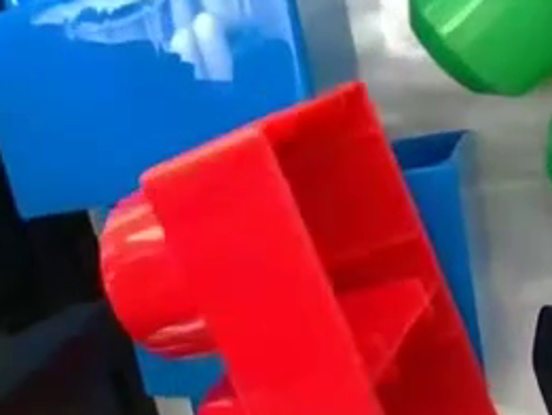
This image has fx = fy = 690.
[request] From the camera's point of view, is the red block @ (318, 337) more than 4 inches away?
[reply] Nope
[request] From the camera's point of view, is pixel (502, 253) more than 9 inches away?
[reply] Nope
[request] From the camera's point of view, is the blue block @ (149, 62) more than 2.5 inches away?
[reply] Yep
